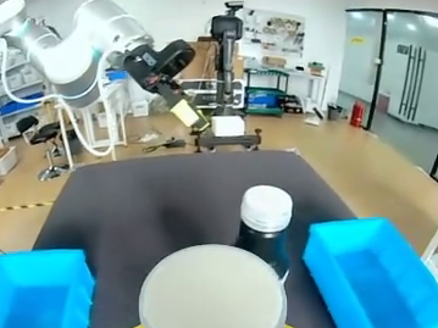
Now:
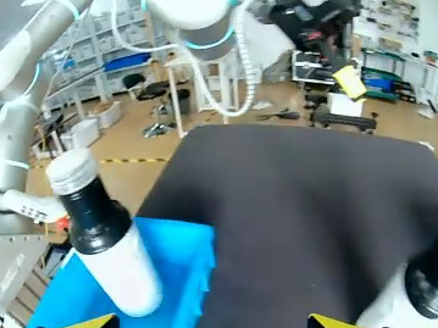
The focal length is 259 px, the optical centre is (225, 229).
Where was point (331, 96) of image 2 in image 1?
[214, 120]
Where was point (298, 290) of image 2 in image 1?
hidden
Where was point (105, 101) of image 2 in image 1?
[2, 147]
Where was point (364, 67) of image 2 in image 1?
[247, 87]
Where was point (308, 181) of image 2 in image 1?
[171, 202]
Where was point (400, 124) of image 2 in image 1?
[287, 136]
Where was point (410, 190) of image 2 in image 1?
hidden
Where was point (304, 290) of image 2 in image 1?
hidden
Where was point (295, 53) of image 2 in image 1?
[181, 81]
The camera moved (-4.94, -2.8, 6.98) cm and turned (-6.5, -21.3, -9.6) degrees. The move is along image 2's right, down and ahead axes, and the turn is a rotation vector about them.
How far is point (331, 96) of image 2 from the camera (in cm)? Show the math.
Same point in image 1: (214, 120)
Lens distortion: too large to triangulate
Estimated depth ≈ 210.7 cm
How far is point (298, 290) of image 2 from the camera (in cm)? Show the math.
Same point in image 1: hidden, so can't triangulate
Estimated depth ≈ 30.3 cm
